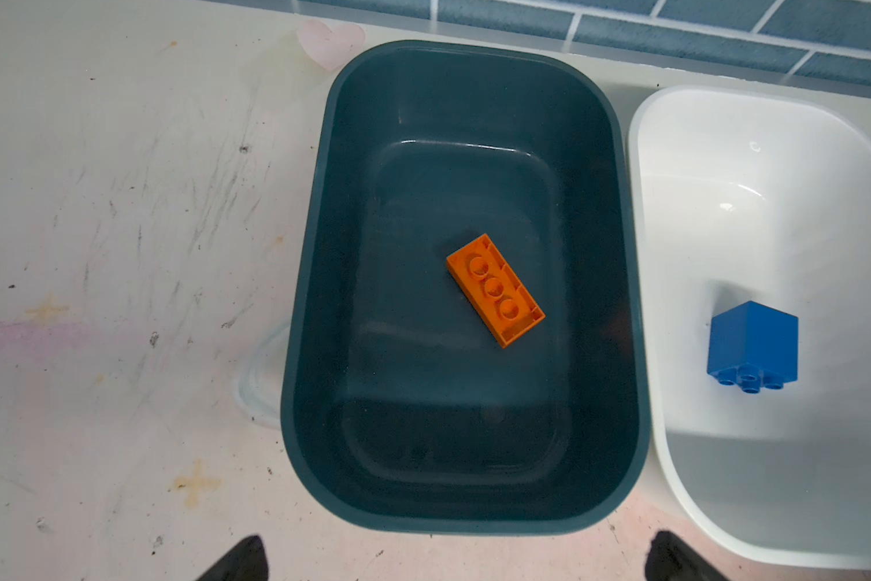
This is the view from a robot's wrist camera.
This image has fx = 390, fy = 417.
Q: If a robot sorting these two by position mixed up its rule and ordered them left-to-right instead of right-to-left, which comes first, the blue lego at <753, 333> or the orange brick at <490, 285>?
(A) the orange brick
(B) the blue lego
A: (A)
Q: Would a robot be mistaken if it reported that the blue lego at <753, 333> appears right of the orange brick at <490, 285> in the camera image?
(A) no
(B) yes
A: (A)
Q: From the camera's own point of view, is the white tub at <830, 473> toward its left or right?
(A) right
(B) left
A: (A)
